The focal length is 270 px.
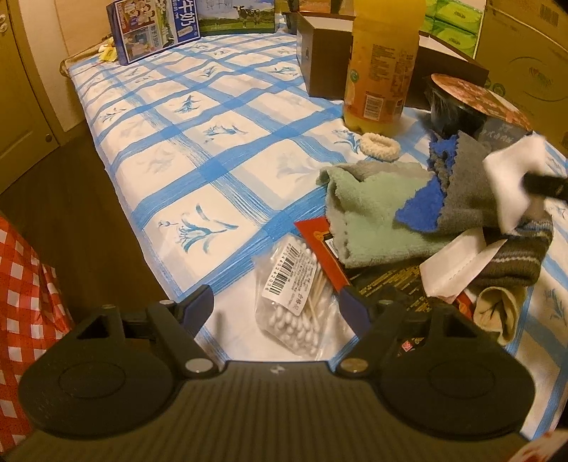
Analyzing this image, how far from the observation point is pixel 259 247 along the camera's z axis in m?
0.221

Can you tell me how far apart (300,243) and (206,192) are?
0.385ft

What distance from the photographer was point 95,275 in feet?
2.392

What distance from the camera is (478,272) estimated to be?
0.167 meters

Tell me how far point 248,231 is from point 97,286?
764mm

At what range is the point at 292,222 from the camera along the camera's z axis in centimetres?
23.7

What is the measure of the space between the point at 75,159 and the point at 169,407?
5.199ft

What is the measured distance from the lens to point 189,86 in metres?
0.436

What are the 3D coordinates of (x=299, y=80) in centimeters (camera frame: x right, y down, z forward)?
(4.2, -26.6, 43.8)

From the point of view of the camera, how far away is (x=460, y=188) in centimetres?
21.6

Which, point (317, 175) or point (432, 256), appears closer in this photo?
point (432, 256)

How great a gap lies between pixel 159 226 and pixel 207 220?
0.048 m

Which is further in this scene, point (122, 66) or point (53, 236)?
point (53, 236)

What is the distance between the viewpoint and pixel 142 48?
601 mm

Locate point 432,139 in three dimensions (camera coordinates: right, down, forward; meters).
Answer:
(0.228, -0.126, 0.325)

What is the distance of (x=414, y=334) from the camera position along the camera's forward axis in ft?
0.269

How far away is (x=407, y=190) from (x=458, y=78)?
0.318 meters

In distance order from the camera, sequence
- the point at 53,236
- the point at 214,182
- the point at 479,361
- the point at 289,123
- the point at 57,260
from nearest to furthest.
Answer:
the point at 479,361 < the point at 214,182 < the point at 289,123 < the point at 57,260 < the point at 53,236

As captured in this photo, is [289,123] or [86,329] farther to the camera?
[289,123]

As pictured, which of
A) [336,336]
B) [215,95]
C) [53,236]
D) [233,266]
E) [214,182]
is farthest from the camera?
[53,236]

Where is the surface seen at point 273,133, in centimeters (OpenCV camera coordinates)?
(-0.4, -11.7, 32.6)

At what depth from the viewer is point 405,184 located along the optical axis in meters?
0.230

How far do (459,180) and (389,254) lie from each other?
12.5 cm
